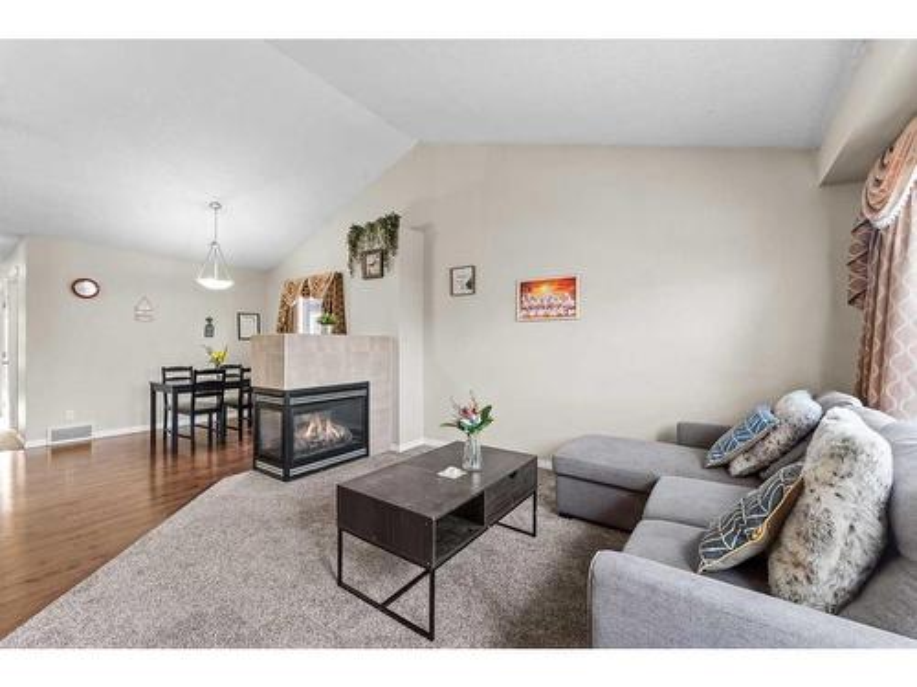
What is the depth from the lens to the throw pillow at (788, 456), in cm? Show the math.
Edges: (759, 477), (812, 436)
Real size across the view ≈ 33.9 cm
Size in pixels = sqrt((812 - 759)^2 + (477 - 436)^2) = 67 px
Focal length ≈ 400 px
Distance from the camera = focal length * real size / size in pixels = 400 * 33.9 / 67 = 202.4 cm
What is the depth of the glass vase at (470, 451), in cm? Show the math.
Edges: (472, 434), (472, 471)
Real size across the view ≈ 20.2 cm
Size in pixels = 471 - 434 = 37 px
Distance from the camera = focal length * real size / size in pixels = 400 * 20.2 / 37 = 218.4 cm
